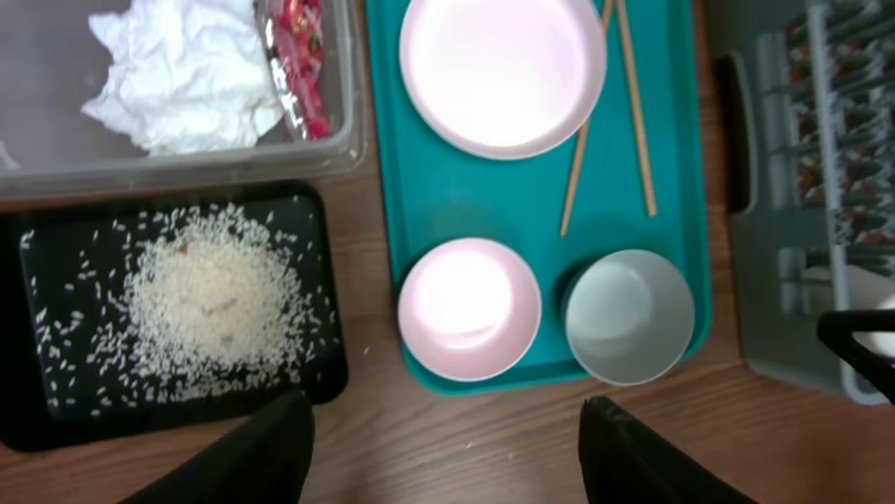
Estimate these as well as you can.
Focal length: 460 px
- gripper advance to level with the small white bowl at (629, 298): 12.1 inches
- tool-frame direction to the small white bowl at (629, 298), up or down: down
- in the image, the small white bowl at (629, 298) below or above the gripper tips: above
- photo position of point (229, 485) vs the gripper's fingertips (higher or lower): lower
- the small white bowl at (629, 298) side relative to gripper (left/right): right
